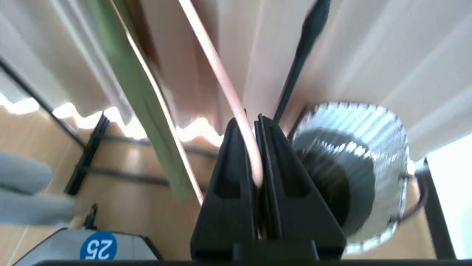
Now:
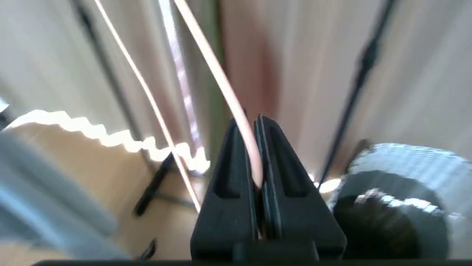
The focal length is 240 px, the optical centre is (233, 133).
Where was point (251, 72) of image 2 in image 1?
[180, 25]
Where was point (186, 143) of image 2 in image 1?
[116, 108]
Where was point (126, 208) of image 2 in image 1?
[55, 190]
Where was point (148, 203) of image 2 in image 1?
[82, 181]
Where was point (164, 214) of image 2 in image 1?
[103, 190]
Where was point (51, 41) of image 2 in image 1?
out of view
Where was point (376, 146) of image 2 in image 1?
[319, 108]
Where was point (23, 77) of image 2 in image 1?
out of view
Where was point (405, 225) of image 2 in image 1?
[340, 173]
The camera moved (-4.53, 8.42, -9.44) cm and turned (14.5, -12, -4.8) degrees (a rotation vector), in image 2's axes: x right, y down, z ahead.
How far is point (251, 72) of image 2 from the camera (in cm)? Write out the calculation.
Same point in image 1: (180, 25)
Lens distortion: small
Corrected for the turn = (180, 25) rotated by (-14.5, 12, 4.8) degrees = (239, 92)
Disparity in y = 92 - 72 = 20 px
Pixels from centre = 92 - 133 = -41 px
Depth = (focal length * move down - pixels from centre * move ahead) / disparity = (240 * 8.42 - (-41) * (-9.44)) / 20 = (2020.8 - 387.04) / 20 = 1633.76 / 20 = 81.7 cm
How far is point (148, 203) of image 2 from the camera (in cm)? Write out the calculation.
Same point in image 1: (82, 181)
Lens distortion: small
Corrected for the turn = (82, 181) rotated by (-14.5, 12, 4.8) degrees = (131, 229)
Disparity in y = 229 - 203 = 26 px
Pixels from centre = 229 - 133 = 96 px
Depth = (focal length * move down - pixels from centre * move ahead) / disparity = (240 * 8.42 - 96 * (-9.44)) / 26 = (2020.8 - (-906.24)) / 26 = 2927.04 / 26 = 112.6 cm
